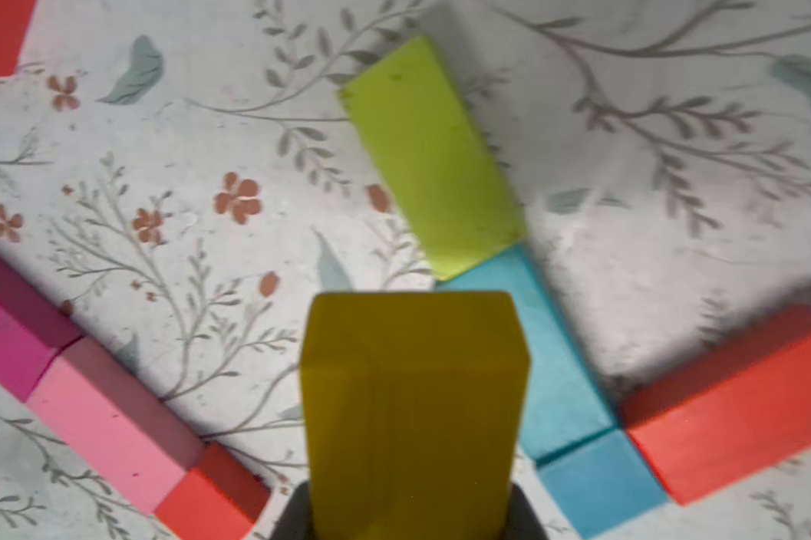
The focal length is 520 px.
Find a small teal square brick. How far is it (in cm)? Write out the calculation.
Position in the image: (599, 480)
Edge pixels: (559, 506), (644, 461)
Apparent size = √((644 − 559)² + (506 − 461)²) = 96 px
True size ≈ 2.9 cm
Distance from the camera = focal length × true size ÷ apparent size = 520 × 2.9 ÷ 96 = 15.7 cm
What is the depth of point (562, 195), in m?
0.154
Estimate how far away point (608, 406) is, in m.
0.153
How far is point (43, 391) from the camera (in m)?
0.185
